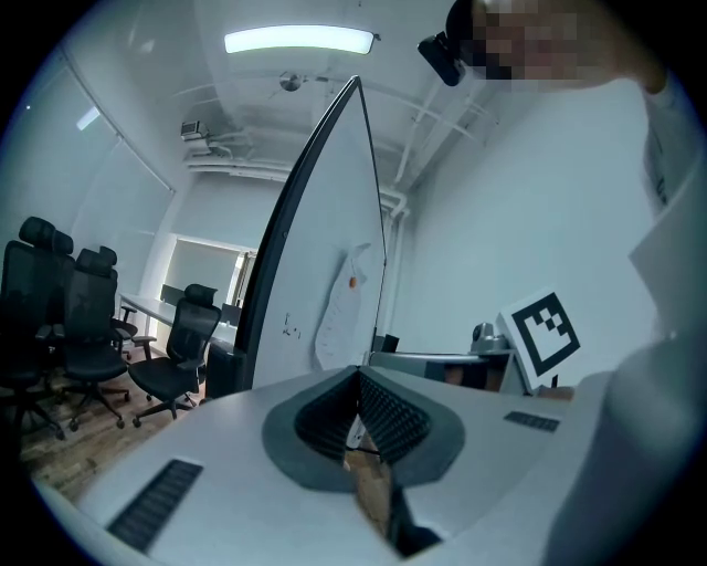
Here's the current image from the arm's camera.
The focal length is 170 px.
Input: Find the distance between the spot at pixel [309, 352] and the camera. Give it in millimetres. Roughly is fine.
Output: 247 mm
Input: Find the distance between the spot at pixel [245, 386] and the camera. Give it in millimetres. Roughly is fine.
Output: 121 mm
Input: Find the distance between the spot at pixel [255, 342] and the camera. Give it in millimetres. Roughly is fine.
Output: 135 mm
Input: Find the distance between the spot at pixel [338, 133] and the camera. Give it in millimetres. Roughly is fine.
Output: 223 mm
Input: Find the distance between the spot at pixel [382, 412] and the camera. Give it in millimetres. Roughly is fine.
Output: 77 mm
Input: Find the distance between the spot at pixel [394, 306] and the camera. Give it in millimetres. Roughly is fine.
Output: 2111 mm
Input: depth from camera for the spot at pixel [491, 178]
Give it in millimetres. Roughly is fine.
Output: 1049 mm
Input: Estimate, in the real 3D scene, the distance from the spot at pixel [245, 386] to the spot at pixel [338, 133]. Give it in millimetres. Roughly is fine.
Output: 367 mm
